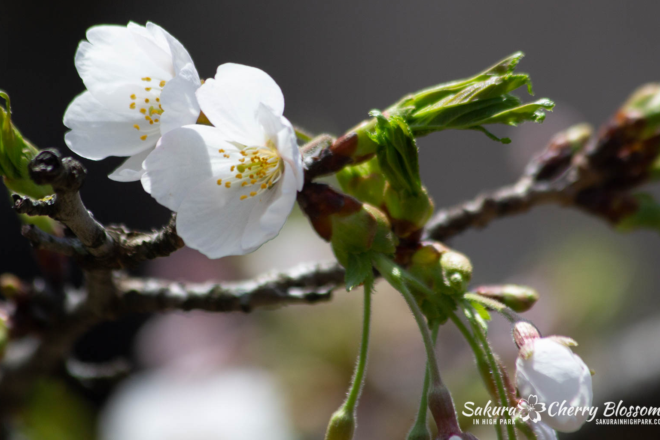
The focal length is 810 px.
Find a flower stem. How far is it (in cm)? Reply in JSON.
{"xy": [362, 351], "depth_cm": 13.2}
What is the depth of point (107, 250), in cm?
12.9
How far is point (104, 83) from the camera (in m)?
0.141
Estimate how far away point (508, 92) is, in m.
0.133
